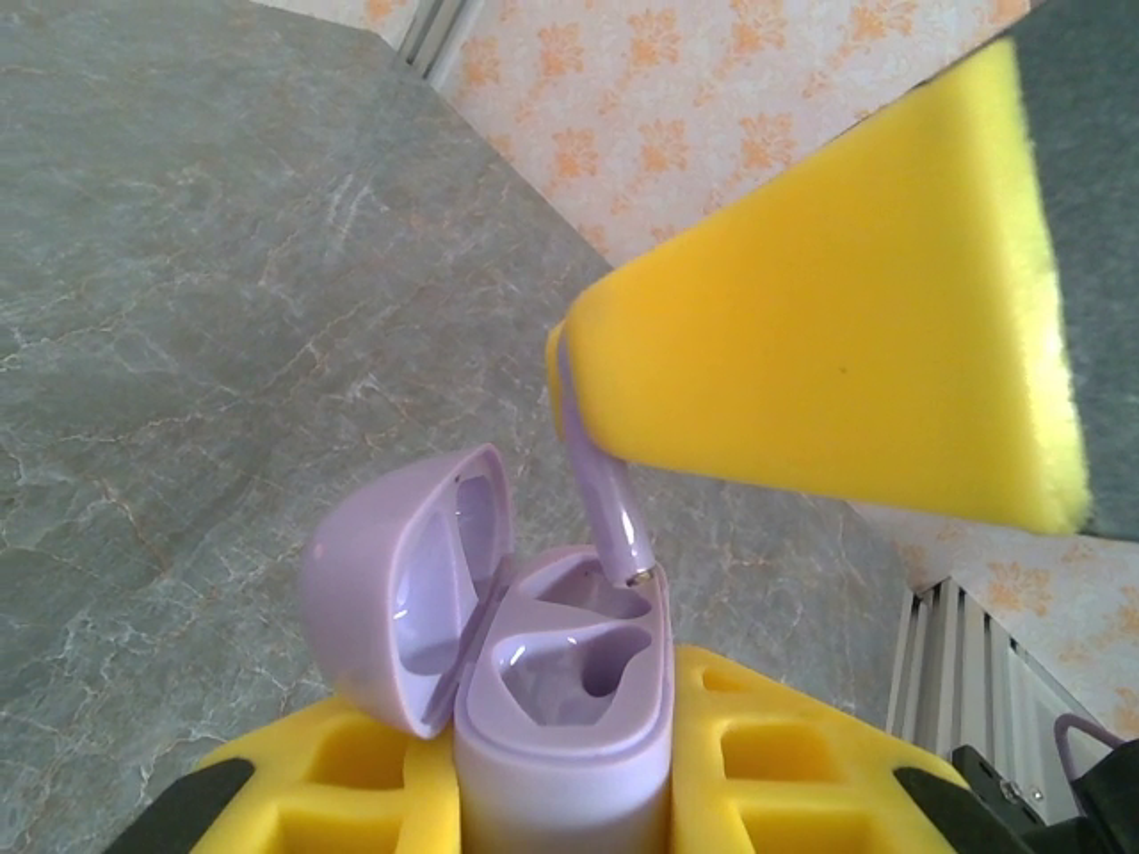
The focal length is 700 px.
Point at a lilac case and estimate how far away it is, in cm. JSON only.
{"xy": [543, 657], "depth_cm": 7.3}
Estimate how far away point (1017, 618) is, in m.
0.609
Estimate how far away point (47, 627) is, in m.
0.200
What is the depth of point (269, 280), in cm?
35.5
